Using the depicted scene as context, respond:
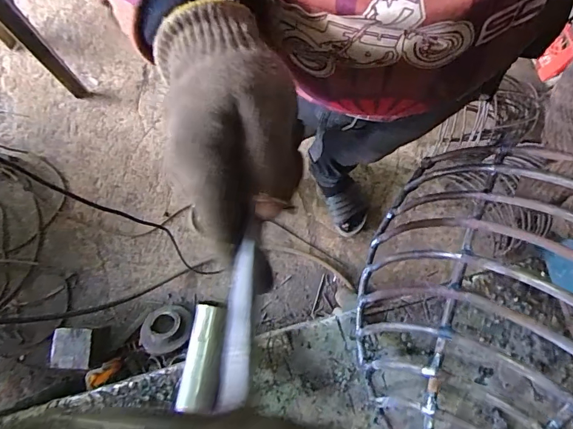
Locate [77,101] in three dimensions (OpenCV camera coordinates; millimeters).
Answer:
(-626, -340, 1250)

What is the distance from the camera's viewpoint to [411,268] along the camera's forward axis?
1156 mm

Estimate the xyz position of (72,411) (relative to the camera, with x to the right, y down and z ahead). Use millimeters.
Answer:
(-143, 132, 278)

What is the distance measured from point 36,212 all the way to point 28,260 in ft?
0.462

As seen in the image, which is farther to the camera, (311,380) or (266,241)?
(266,241)

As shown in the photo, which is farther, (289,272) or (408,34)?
(289,272)

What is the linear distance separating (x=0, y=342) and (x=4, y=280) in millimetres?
164

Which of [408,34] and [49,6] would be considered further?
[49,6]

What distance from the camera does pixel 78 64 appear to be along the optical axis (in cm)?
127.7

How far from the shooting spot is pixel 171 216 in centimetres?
119.3

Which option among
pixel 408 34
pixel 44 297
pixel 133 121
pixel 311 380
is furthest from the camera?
pixel 133 121

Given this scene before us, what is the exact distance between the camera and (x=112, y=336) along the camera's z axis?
1.109m

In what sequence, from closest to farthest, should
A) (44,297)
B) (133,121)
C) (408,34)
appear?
(408,34) → (44,297) → (133,121)

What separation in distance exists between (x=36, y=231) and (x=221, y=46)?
1.196 meters

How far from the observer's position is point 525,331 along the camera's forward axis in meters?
0.268

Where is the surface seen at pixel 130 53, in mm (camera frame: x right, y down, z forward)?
(-479, -497, 1279)

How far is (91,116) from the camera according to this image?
49.33 inches

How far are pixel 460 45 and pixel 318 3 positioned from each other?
88 mm

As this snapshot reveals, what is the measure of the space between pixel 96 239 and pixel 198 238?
0.949ft

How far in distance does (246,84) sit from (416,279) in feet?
3.484

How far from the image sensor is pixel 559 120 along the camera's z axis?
9.33 inches

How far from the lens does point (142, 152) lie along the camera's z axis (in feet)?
4.057

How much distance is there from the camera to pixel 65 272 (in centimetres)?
115.5
